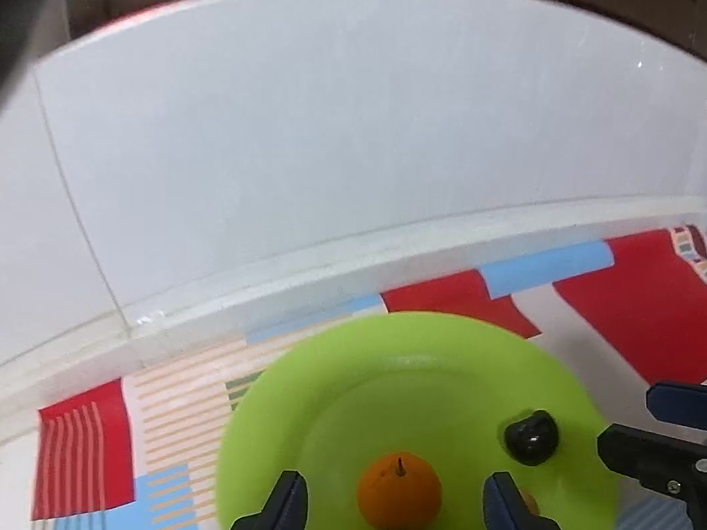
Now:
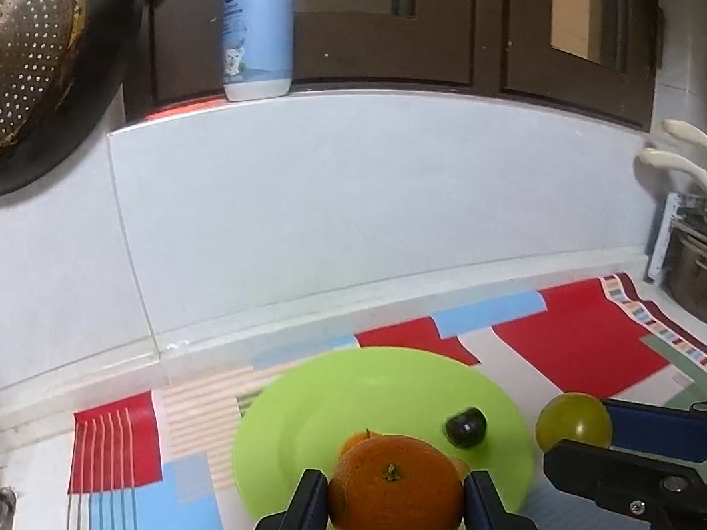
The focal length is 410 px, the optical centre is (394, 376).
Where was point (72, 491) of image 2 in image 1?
[38, 509]
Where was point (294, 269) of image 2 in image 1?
[297, 210]
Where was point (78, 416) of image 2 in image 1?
[43, 413]
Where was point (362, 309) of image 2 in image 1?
[390, 259]
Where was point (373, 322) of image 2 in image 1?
[405, 276]
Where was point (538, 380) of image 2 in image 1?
[607, 354]
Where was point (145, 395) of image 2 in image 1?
[115, 383]
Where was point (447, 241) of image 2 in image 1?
[499, 174]
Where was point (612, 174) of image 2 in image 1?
[682, 112]
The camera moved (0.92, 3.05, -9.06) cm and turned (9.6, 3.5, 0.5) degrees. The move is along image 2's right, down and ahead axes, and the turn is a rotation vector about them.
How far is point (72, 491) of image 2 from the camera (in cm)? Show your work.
Match in image 1: (38, 509)
Lens distortion: too large to triangulate
Depth ≈ 23.8 cm
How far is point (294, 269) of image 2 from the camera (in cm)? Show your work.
Match in image 1: (297, 210)
Lens distortion: too large to triangulate
Depth ≈ 35.4 cm
